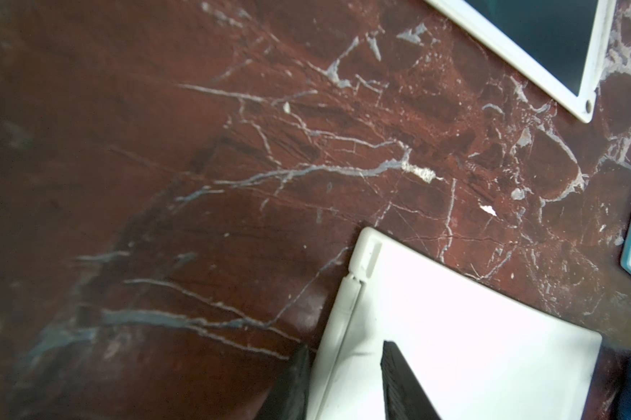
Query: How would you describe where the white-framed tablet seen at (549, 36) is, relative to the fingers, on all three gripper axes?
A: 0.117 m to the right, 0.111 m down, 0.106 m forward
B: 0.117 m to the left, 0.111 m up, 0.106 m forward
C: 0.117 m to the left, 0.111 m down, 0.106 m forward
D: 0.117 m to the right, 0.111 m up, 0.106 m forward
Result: D
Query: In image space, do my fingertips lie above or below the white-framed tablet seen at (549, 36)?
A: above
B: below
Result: B
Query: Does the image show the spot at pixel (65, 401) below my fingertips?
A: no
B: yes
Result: B
